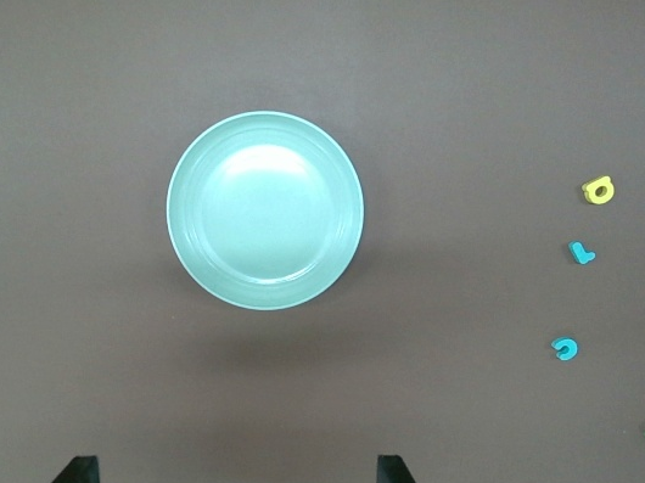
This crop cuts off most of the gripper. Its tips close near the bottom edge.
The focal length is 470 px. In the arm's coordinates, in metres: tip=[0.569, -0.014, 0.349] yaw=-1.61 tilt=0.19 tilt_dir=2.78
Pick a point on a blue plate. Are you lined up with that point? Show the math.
Blue plate: at (267, 196)
Spot straight below the gripper: (279, 259)
Gap right in the picture ≈ -0.013 m
Gap up in the picture ≈ 0.065 m
Picture right, in the arm's axes = (cos(yaw), sin(yaw)) = (cos(-1.61), sin(-1.61)) = (-0.039, -0.999)
Picture up, in the arm's axes = (-sin(yaw), cos(yaw)) = (0.999, -0.039)
Move = gap right × picture right + gap up × picture up = -0.013 × (-0.039, -0.999) + 0.065 × (0.999, -0.039) = (0.065, 0.010) m
Goal = tip + move = (0.569, -0.014) + (0.065, 0.010) = (0.634, -0.004) m
Length of the move = √(0.065² + 0.010²) = 0.066 m
Lined up (within 0.02 m)? 0.066 ≥ 0.02, so no
